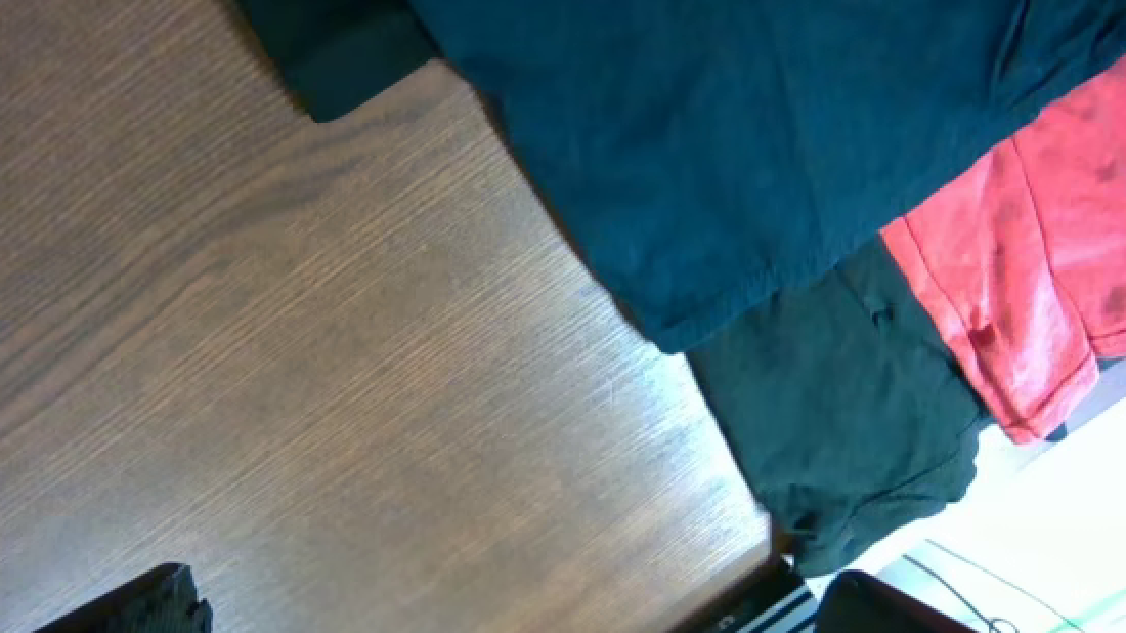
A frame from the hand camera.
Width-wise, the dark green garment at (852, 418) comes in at 12.0 cm.
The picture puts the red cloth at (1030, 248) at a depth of 31.5 cm.
